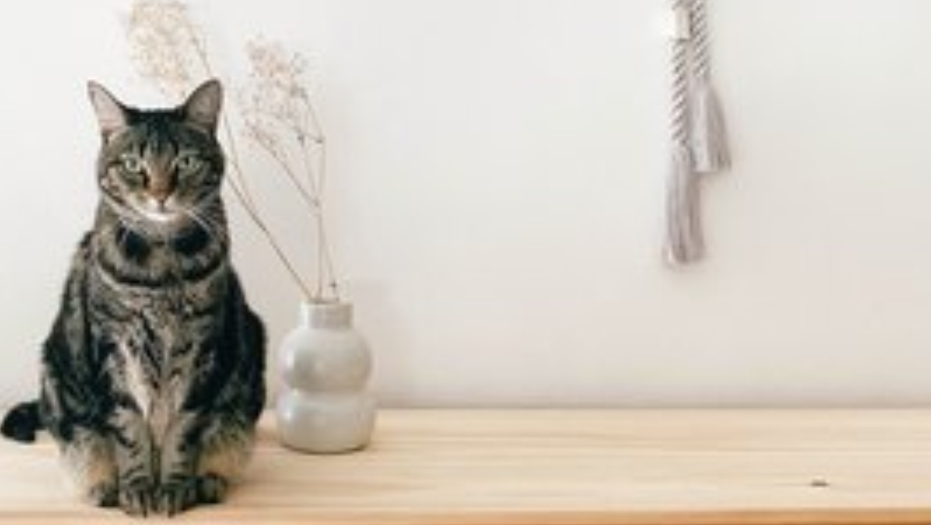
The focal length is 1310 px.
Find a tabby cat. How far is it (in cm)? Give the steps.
Pixel: (152, 323)
Endpoints: (141, 512), (166, 113)
Apparent span = sqrt((166 - 141)^2 + (512 - 113)^2) = 400 px
Real span ≈ 35.9 cm
Distance from the camera = focal length * real span / apparent span = 1310 * 35.9 / 400 = 117.6 cm
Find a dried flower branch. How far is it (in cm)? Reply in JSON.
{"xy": [257, 103], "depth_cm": 150.0}
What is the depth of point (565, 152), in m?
1.509
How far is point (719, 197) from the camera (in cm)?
150.6
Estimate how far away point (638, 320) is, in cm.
150.1
